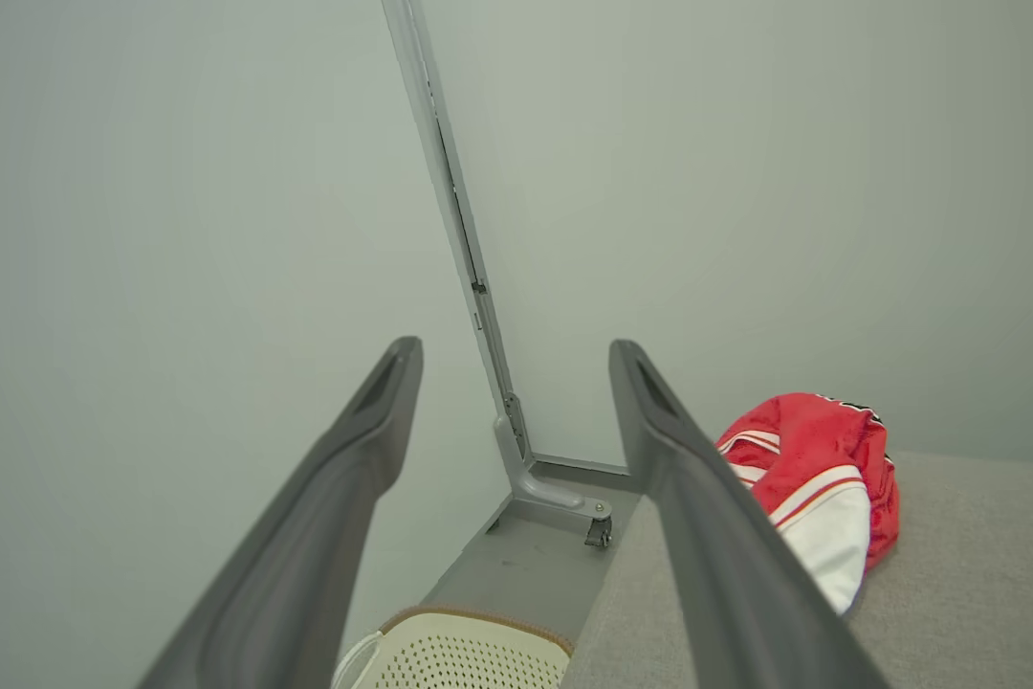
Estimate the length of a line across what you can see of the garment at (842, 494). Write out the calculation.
Real span: about 16.1 cm
Edges: (773, 398), (885, 554)
Span in pixels = sqrt((885 - 773)^2 + (554 - 398)^2) = 192 px
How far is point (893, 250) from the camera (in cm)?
59.6
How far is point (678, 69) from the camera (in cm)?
64.6
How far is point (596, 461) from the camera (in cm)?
99.1
